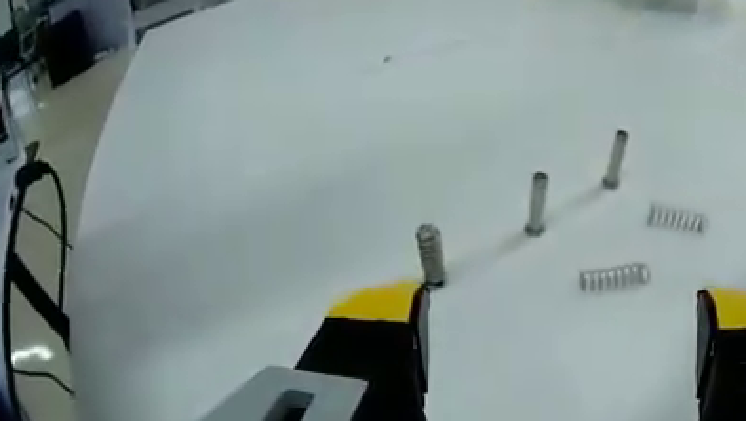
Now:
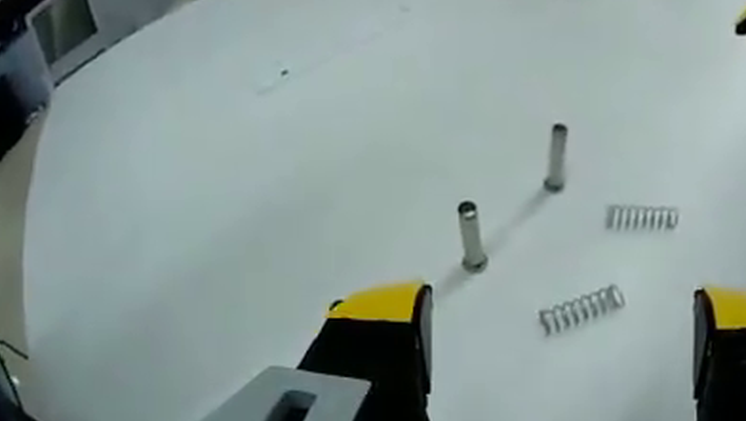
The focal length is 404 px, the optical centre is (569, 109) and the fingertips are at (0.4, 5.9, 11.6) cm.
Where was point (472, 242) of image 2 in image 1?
[537, 210]
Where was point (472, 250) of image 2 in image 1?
[535, 217]
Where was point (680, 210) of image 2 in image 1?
[709, 218]
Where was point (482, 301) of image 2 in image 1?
[532, 263]
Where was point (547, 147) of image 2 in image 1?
[609, 149]
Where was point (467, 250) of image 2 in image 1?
[531, 216]
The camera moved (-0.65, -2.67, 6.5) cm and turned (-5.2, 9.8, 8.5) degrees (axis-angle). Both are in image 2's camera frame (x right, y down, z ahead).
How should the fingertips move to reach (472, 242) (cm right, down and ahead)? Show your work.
In image 1: (537, 210)
Lens distortion: too large to triangulate
Depth by eye ≈ 22.9 cm
Right of the camera ≈ -5.8 cm
Down from the camera ≈ 8.1 cm
From the fingertips = (right, down, depth) - fingertips = (-5.8, 8.1, 22.9) - (0.4, 5.9, 11.6) = (-6.2, 2.2, 11.3) cm
If I closed now, would that point be between the fingertips? no
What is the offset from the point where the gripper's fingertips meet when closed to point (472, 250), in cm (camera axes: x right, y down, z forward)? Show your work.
In image 1: (535, 217)
Lens distortion: too large to triangulate
Depth by eye ≈ 23.3 cm
Right of the camera ≈ -6.0 cm
Down from the camera ≈ 8.7 cm
From the fingertips = (right, down, depth) - fingertips = (-6.0, 8.7, 23.3) - (0.4, 5.9, 11.6) = (-6.4, 2.8, 11.7) cm
If I closed now, would that point be between the fingertips? no
